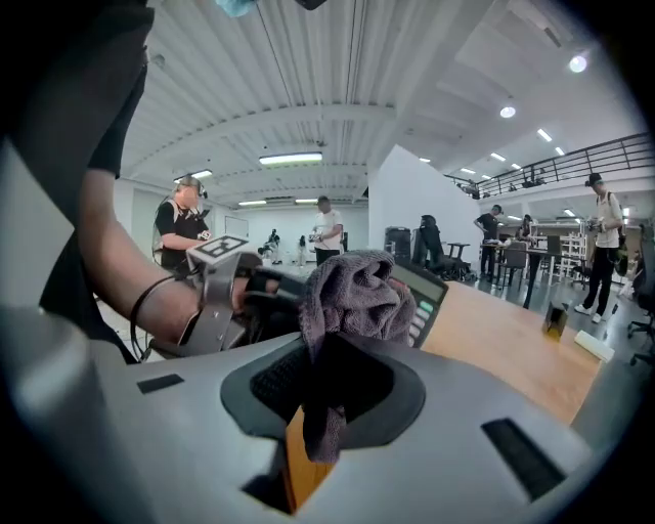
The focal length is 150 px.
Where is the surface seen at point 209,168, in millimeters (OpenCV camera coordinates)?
(-2875, -2154, 2867)

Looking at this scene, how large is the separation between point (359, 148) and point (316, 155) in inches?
36.66

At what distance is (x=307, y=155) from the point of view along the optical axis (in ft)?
7.958

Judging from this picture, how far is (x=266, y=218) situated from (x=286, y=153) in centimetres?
284.6

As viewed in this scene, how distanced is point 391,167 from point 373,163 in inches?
26.94

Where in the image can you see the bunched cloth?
[353,292]

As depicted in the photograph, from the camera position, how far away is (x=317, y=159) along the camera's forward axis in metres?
2.574

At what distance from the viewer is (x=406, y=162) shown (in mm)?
3343

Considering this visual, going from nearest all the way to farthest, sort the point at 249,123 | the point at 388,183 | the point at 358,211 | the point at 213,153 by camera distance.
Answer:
1. the point at 249,123
2. the point at 213,153
3. the point at 388,183
4. the point at 358,211

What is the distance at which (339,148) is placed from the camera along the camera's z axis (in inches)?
106.22

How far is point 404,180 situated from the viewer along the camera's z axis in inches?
130.99

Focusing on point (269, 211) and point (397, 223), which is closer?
point (397, 223)

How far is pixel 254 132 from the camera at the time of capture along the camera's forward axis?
2.028 m

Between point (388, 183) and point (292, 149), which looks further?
point (388, 183)

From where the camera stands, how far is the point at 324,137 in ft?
7.663

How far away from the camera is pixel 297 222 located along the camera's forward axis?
532.8cm

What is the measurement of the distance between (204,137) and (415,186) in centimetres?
448.6

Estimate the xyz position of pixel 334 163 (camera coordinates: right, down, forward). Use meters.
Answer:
(0.136, -2.222, 3.305)
